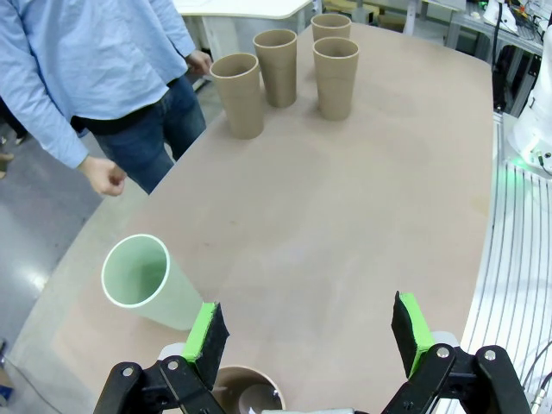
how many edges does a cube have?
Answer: twelve edges
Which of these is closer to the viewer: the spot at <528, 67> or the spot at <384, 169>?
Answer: the spot at <384, 169>
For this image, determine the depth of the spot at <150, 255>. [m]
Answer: 0.36 meters
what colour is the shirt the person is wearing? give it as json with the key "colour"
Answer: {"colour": "light blue"}
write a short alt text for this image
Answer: gripper view of a table with cups and a person standing nearby.
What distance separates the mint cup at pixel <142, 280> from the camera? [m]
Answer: 0.38 meters
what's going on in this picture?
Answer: a robot gripper is held over a tan table with several cups on it, while a person in a blue shirt and jeans stands beside the table.
